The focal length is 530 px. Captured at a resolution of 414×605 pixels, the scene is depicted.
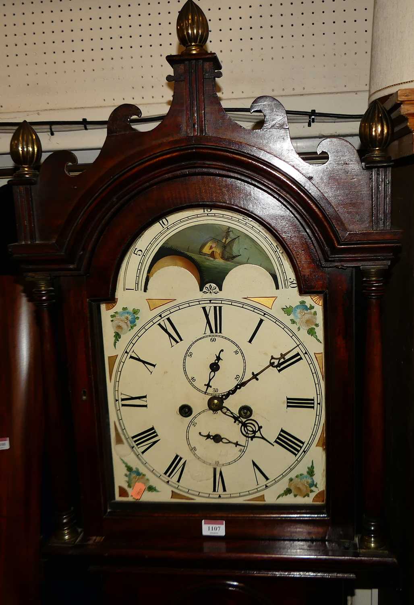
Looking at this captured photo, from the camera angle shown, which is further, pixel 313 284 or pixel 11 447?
pixel 11 447

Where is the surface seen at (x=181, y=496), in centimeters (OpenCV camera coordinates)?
(-6, 42, 115)

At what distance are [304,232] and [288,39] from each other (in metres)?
0.69

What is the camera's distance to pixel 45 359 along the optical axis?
1127mm

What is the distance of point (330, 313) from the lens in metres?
1.05

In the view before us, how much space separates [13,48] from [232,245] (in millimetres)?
972

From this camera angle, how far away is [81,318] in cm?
112

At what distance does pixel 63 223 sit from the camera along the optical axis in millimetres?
1075

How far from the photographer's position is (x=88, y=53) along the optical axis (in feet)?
4.92

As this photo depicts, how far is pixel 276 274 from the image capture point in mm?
1063

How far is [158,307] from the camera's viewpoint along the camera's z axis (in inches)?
43.7

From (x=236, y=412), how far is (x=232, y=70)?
93 cm

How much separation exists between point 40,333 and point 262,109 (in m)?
0.63

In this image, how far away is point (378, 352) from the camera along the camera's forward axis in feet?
3.41

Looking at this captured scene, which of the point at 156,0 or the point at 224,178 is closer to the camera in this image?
the point at 224,178

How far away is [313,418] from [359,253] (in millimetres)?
351

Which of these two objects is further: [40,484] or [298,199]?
[40,484]

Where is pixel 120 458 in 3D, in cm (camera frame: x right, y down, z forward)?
(-19, 34, 117)

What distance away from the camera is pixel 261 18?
142cm

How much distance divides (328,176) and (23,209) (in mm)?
612

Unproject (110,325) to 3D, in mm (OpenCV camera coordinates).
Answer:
(-205, 49, 1134)
